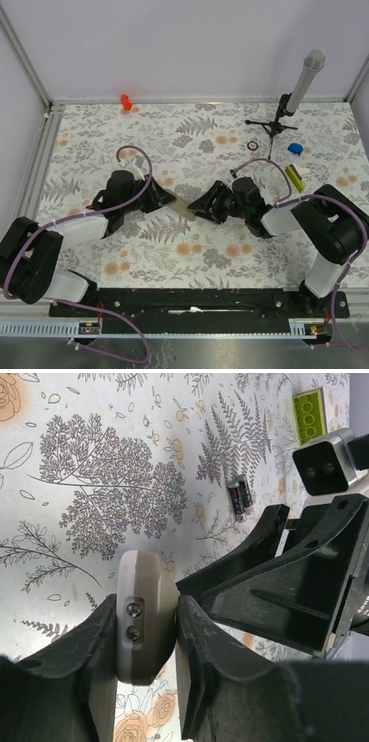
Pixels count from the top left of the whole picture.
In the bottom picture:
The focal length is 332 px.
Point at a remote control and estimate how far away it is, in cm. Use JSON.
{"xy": [141, 596], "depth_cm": 11.6}
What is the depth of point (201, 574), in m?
0.236
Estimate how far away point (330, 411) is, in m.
0.547
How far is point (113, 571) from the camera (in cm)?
22.3
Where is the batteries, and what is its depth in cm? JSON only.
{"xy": [239, 498], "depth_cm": 32.3}
